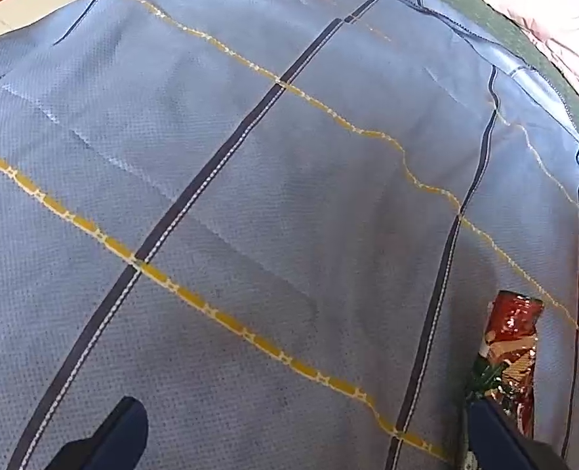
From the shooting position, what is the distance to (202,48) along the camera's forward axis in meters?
0.25

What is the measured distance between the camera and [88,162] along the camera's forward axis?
18.6 centimetres

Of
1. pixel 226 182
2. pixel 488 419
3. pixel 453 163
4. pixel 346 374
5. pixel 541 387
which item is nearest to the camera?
pixel 488 419

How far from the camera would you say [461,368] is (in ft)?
0.71

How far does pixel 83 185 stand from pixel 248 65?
138 mm

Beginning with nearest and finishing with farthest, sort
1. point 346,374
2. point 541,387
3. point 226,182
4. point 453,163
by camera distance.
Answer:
point 346,374
point 226,182
point 541,387
point 453,163

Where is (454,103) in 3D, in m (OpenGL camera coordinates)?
(0.145, 0.122, -0.328)

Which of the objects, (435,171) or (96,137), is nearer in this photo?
(96,137)

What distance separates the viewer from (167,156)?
8.04 inches

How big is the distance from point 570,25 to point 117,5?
0.72m

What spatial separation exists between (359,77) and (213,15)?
121 millimetres

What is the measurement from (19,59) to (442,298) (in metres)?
0.31

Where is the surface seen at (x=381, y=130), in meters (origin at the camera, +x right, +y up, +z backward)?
(0.064, 0.075, -0.274)

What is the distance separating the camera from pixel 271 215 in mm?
211

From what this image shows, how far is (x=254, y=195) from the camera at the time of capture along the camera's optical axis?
0.698 feet

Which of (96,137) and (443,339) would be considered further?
(443,339)

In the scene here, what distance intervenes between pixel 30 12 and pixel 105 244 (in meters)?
0.20

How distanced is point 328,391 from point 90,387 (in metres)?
0.11

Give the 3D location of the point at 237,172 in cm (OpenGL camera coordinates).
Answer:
(-2.8, 3.4, -21.5)

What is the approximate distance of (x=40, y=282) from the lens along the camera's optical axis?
0.15 meters

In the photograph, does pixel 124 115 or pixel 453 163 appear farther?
pixel 453 163

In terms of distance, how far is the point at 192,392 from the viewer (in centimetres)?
15.9

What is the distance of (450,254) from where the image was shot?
0.25m
